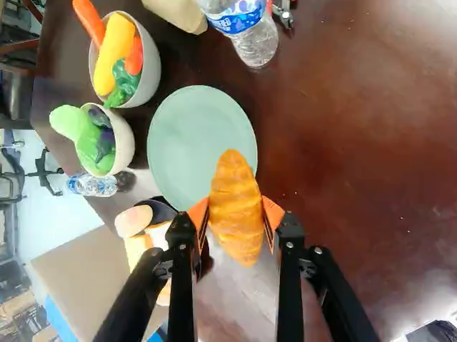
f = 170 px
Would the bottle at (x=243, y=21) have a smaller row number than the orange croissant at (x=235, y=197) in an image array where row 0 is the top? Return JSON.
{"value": "yes"}
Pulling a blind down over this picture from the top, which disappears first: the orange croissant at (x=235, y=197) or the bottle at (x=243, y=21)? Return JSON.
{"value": "the bottle"}
